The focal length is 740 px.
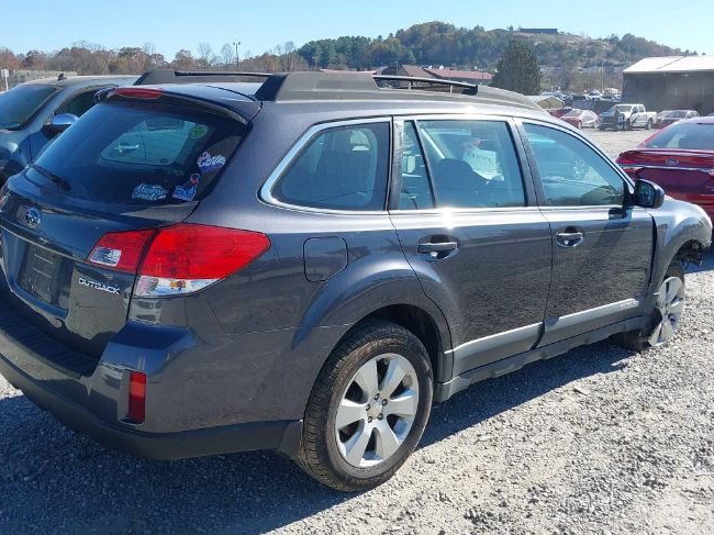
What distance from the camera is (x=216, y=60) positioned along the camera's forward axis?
1290 inches

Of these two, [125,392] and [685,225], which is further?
[685,225]

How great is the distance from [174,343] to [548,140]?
272cm

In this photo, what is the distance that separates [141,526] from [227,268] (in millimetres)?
1268

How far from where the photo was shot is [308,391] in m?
3.14

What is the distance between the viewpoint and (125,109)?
3.56m

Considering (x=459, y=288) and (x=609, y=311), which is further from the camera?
(x=609, y=311)

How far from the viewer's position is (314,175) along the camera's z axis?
10.6 ft

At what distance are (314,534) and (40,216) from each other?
1.83 m

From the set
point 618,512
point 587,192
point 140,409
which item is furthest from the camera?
point 587,192

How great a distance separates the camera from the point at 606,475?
376cm

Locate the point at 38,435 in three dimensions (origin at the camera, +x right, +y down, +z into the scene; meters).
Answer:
(-1.69, 0.89, 3.94)

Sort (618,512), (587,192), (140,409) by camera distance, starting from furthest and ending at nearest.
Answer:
(587,192)
(618,512)
(140,409)

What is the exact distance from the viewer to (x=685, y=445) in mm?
4106

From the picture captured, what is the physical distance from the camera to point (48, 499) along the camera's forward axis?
3.39 meters

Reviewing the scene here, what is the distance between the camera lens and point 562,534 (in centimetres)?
326

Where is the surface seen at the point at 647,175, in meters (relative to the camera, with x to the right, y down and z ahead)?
(3.47, -1.10, 8.79)

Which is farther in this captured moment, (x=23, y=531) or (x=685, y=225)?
(x=685, y=225)

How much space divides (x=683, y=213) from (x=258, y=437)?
3820 mm

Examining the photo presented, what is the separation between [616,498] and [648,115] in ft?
164

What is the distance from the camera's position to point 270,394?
3.03m

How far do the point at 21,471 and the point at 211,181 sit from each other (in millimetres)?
1800

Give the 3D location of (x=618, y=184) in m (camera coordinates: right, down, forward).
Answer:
(1.72, -0.55, 4.84)
